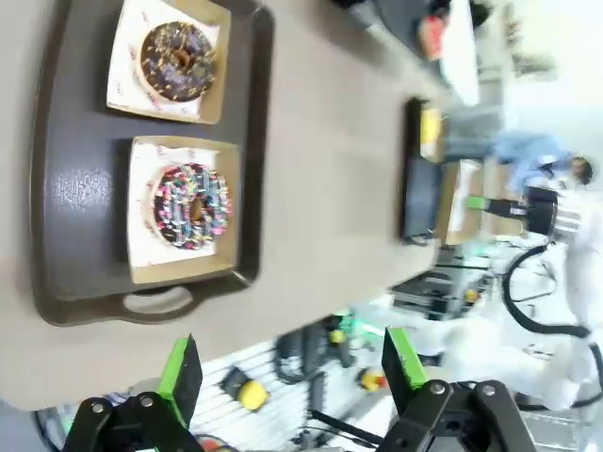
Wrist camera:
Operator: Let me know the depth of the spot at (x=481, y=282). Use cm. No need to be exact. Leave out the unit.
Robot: 256
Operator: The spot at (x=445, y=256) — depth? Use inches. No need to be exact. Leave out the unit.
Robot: 94
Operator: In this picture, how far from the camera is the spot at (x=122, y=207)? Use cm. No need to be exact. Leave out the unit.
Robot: 32
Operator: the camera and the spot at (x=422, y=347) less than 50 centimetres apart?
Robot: No.
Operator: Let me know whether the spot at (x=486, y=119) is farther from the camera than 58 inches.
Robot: Yes.
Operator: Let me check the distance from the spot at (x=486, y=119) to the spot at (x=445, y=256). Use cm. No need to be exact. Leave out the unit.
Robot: 195
